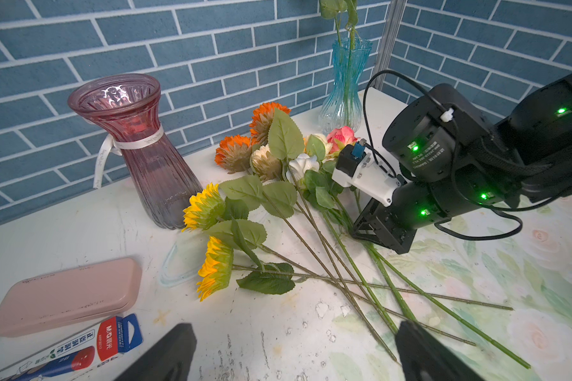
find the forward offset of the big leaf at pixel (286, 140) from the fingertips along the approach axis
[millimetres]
345 mm
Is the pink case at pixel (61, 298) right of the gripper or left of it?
left
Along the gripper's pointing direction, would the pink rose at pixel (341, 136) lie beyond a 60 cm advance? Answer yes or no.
no
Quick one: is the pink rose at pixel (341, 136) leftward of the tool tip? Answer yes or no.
no
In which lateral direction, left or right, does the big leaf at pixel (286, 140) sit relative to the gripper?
left
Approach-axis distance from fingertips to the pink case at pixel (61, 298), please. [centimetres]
14.4 cm
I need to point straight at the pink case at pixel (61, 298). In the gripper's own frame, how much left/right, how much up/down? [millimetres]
left by 319 mm and down by 153 mm
